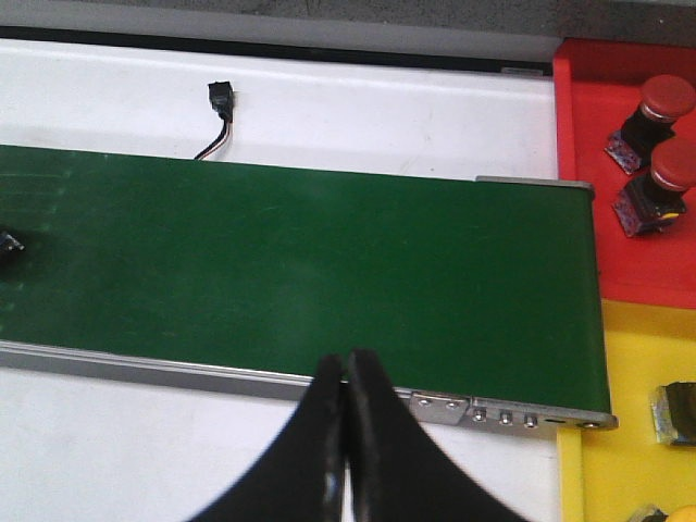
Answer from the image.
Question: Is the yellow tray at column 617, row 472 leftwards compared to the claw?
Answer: no

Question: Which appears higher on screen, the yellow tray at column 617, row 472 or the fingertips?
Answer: the fingertips

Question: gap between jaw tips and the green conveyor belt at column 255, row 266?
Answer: 242 mm

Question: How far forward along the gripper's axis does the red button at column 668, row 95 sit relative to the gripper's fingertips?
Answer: 303 mm

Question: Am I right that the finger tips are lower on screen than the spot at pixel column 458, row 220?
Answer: yes

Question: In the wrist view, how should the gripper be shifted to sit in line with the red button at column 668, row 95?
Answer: right 226 mm / up 38 mm

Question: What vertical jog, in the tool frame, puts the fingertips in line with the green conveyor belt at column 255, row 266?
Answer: down 63 mm

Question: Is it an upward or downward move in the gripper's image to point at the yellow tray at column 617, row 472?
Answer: down

